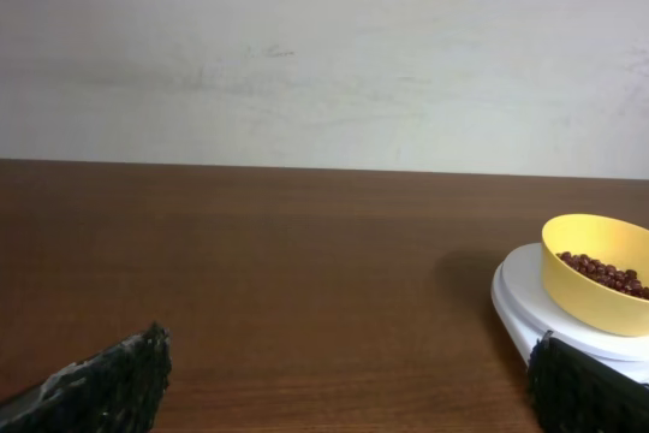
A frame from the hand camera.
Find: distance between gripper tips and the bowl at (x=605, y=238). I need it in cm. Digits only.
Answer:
34.2
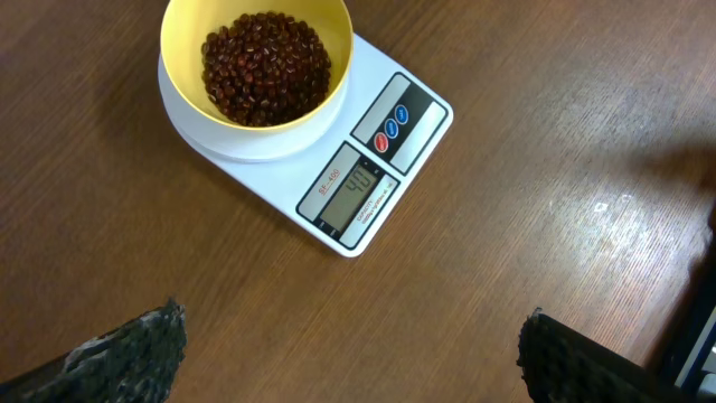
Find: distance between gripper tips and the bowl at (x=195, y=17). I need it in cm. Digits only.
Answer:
24.2
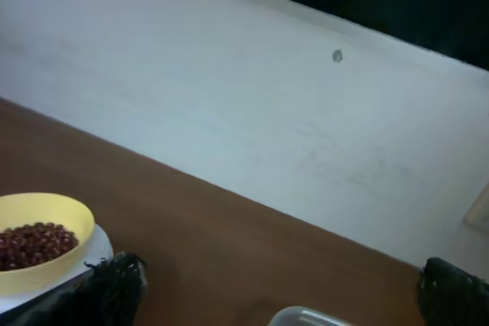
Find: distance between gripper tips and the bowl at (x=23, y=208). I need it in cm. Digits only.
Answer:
38.9
